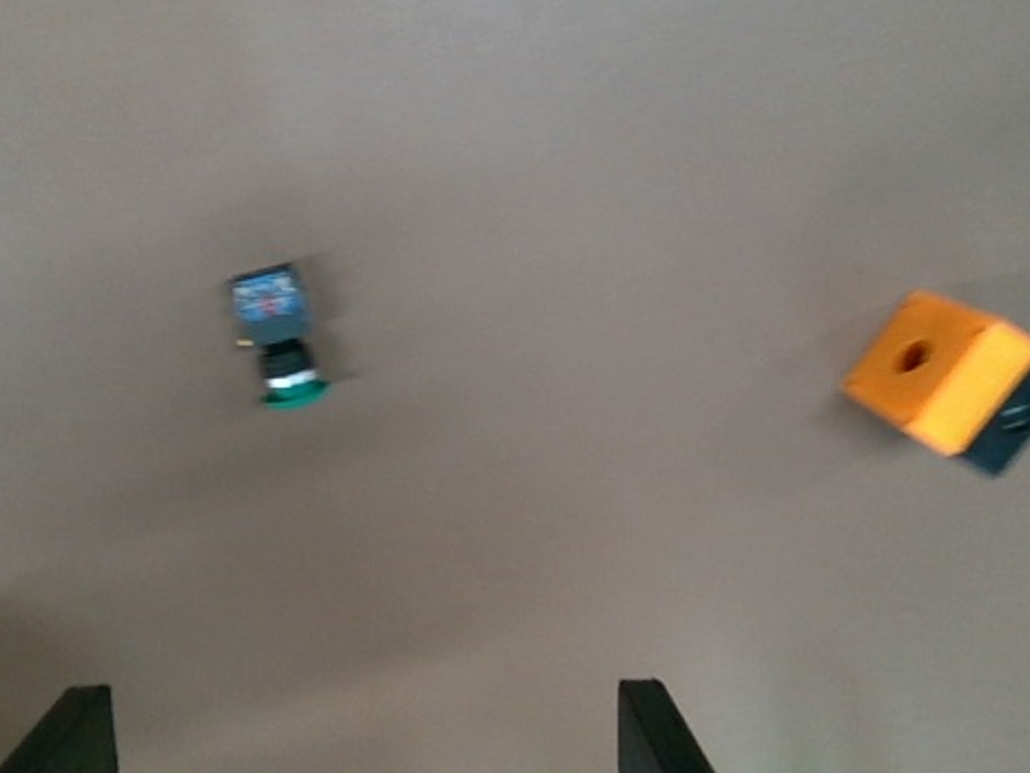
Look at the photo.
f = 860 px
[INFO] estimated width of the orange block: 8 cm.
